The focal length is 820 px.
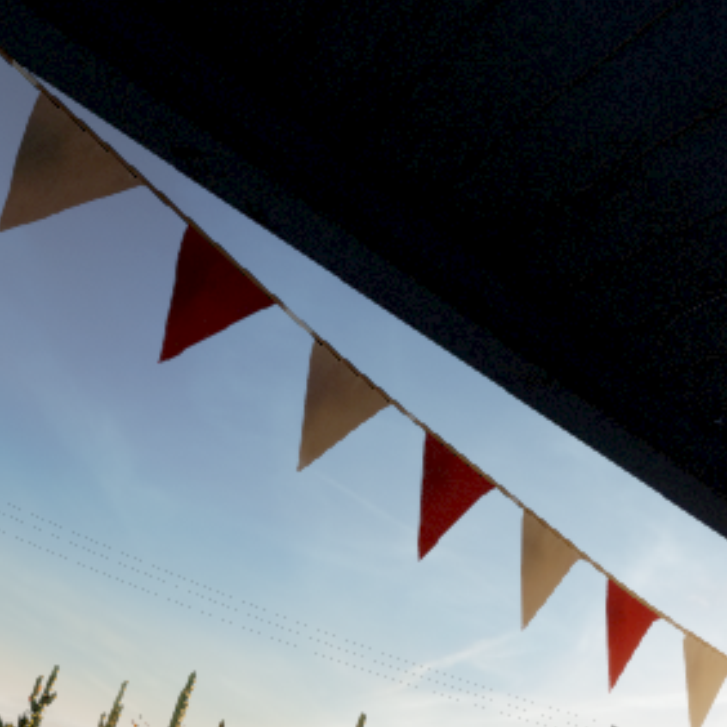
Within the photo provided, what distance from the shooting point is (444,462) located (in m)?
2.80

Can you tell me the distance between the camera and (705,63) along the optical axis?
2.39 metres

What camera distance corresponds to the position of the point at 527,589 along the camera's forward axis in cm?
285

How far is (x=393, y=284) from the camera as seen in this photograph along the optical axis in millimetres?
3051

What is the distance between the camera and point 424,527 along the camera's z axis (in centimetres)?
267

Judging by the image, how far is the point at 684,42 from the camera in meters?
2.36

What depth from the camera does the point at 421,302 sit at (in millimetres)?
3093

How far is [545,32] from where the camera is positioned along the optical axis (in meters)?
2.45
